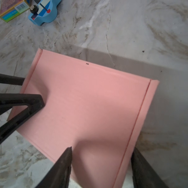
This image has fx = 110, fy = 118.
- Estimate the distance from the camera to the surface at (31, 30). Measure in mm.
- about 249 millimetres
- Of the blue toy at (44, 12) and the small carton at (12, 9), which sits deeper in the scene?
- the small carton
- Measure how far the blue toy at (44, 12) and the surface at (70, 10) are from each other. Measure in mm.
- about 51 millimetres
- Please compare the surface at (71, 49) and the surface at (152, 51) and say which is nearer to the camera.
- the surface at (152, 51)
